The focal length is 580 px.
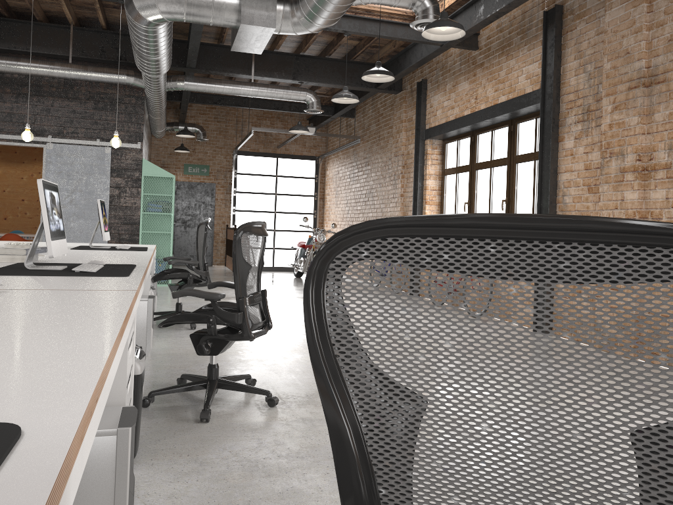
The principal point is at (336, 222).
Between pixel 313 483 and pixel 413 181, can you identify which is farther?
pixel 413 181

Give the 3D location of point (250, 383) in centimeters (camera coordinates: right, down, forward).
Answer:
(-56, 105, 380)

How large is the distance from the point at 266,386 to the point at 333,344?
10.5ft

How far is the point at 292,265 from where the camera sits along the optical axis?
1277 cm

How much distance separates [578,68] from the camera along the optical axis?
237 inches

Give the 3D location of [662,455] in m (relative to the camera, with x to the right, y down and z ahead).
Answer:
(0.36, 0.26, 0.65)

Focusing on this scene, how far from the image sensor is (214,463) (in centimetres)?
258

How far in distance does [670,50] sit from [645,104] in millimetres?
475

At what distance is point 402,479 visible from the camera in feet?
2.56

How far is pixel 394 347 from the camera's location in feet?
2.59

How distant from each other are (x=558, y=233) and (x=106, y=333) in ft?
3.82

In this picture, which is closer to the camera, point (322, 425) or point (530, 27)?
point (322, 425)

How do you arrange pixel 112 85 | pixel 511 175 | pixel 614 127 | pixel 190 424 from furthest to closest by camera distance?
pixel 112 85
pixel 511 175
pixel 614 127
pixel 190 424

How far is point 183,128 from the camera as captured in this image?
1340 centimetres

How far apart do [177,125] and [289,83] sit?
2785 millimetres

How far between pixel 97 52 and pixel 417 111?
5.20 m

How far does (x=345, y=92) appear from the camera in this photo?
7.36 meters

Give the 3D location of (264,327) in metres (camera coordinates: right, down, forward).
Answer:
(-0.44, 0.63, 3.54)

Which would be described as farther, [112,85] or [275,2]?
[112,85]

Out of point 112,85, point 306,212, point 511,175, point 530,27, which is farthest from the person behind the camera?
point 306,212

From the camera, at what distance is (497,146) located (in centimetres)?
793

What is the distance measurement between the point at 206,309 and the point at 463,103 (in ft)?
18.9

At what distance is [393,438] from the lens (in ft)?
2.53
